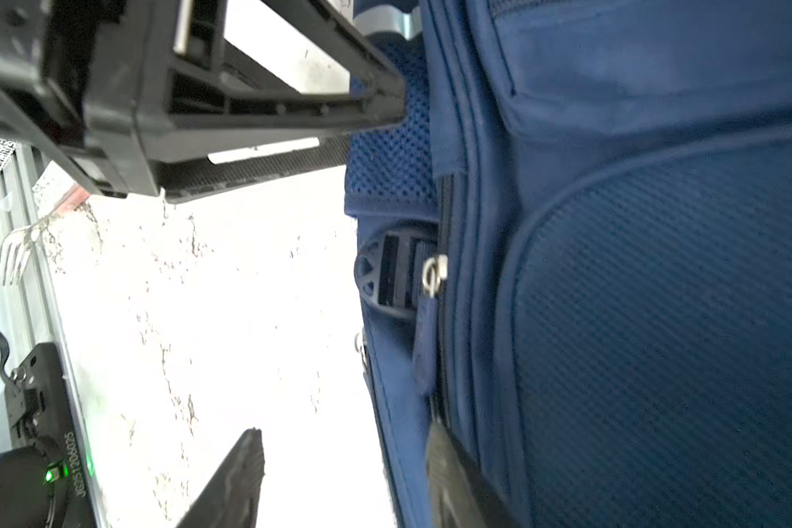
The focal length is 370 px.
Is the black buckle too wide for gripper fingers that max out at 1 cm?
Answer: Yes.
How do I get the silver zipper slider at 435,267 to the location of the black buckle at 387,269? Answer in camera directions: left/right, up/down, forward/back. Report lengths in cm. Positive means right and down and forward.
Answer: [-1.6, 0.1, 1.1]
